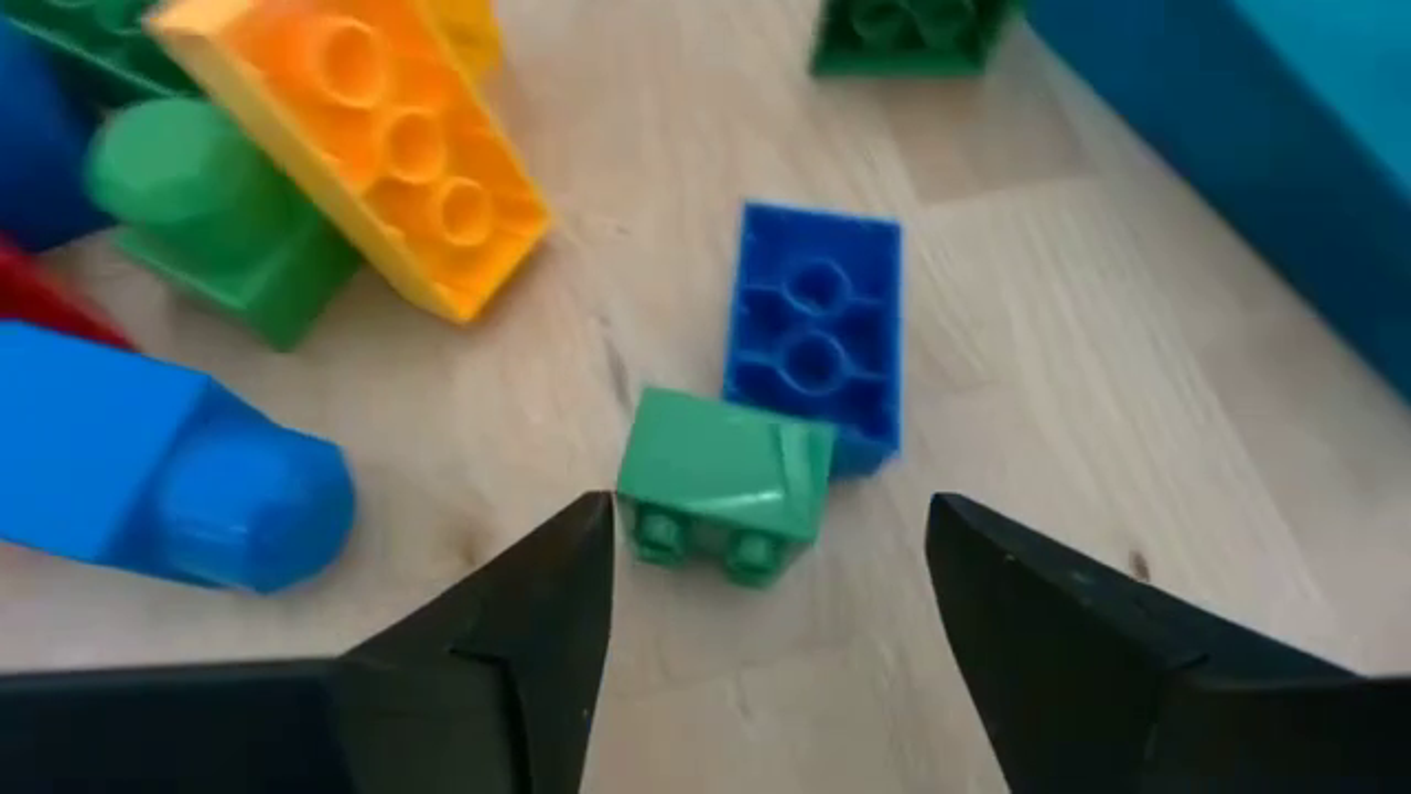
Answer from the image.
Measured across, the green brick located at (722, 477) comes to 0.033 meters.
